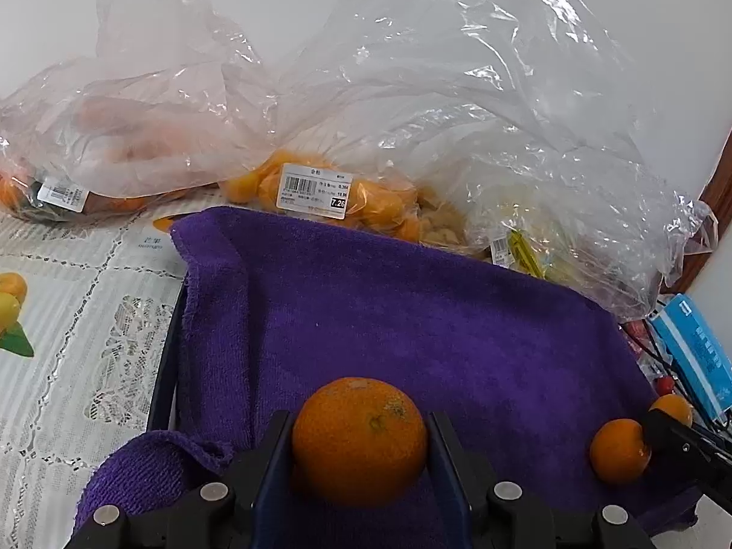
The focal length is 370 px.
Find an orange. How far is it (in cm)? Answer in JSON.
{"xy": [357, 434], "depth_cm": 9.4}
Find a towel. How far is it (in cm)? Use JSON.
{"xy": [293, 306], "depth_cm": 20.8}
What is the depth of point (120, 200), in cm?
20.3
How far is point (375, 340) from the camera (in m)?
0.212
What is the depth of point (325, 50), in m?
0.157
